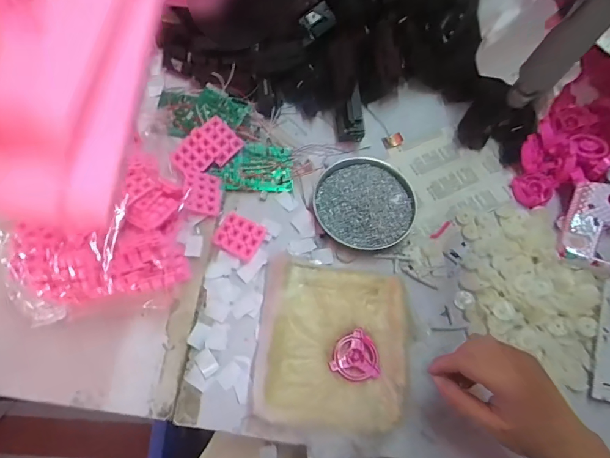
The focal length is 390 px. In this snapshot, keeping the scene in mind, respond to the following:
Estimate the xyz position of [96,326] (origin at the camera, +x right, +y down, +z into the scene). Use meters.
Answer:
(-0.239, 0.112, 0.430)

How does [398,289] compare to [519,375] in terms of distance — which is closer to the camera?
[519,375]

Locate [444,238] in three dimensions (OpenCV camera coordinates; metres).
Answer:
(0.185, 0.013, 0.534)

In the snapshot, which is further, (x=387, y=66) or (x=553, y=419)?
(x=387, y=66)

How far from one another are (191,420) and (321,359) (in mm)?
160

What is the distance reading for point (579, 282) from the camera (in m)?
0.51

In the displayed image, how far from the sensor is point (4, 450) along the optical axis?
945mm

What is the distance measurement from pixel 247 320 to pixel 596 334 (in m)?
0.42

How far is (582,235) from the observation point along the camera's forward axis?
51.8cm

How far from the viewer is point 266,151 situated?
0.56 meters

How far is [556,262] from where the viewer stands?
515 millimetres

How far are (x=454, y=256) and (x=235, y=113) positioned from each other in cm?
36.4

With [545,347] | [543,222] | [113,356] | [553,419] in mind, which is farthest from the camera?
[543,222]

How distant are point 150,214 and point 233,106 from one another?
212 millimetres

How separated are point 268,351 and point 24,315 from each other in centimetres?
29.4

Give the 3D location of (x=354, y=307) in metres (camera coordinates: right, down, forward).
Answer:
(0.057, 0.093, 0.461)

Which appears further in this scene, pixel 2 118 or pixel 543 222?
pixel 543 222

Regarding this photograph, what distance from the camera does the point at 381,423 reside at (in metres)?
0.40

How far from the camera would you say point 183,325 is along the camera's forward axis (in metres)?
0.46

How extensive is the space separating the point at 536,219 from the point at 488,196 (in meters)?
0.07

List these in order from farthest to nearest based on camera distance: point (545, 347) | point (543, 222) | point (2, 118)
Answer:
point (543, 222) > point (545, 347) > point (2, 118)

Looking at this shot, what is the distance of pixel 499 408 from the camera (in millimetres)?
337

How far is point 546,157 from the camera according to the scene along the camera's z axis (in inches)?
22.86
